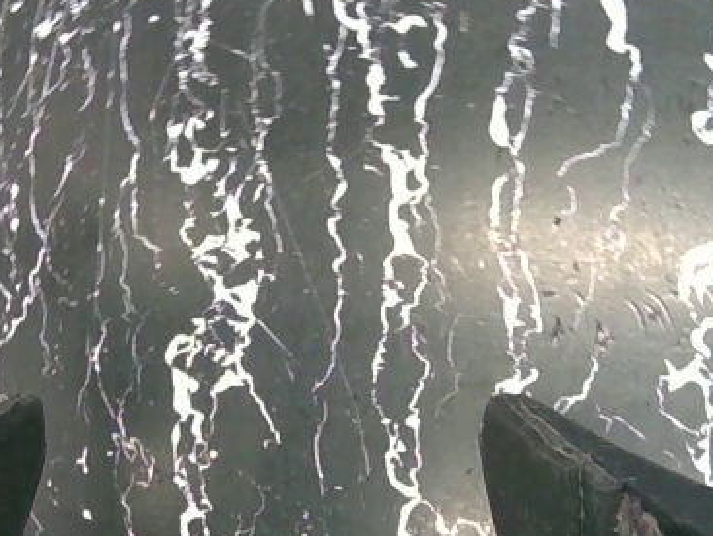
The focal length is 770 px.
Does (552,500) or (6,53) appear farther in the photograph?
(6,53)

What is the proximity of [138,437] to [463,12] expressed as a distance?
31.2cm

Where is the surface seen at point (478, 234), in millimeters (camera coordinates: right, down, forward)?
(65, -18, 417)

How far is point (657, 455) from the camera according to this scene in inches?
15.14

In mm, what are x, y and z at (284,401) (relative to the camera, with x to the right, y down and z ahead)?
(-42, 77, 437)

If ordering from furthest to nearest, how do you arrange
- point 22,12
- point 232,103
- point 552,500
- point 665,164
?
point 22,12
point 232,103
point 665,164
point 552,500

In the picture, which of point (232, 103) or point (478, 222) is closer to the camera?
point (478, 222)

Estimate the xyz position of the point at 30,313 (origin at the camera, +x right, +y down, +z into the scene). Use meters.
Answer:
(-0.215, 0.030, 0.488)

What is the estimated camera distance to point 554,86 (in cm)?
41.4

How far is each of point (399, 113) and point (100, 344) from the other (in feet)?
0.761

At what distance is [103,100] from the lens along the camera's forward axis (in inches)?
19.12

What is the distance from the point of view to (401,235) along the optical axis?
1.405 ft

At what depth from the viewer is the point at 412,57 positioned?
43.5cm

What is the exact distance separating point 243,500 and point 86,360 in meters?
0.136

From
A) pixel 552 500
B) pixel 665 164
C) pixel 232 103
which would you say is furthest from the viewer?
pixel 232 103

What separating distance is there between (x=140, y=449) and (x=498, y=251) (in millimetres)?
245

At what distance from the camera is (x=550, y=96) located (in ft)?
1.357

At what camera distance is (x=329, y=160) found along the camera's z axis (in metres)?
0.443

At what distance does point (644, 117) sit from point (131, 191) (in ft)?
0.974

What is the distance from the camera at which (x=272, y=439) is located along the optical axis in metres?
0.438

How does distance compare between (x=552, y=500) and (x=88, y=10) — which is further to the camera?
(x=88, y=10)

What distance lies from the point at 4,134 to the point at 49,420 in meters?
0.194

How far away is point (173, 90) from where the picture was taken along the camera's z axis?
473 mm
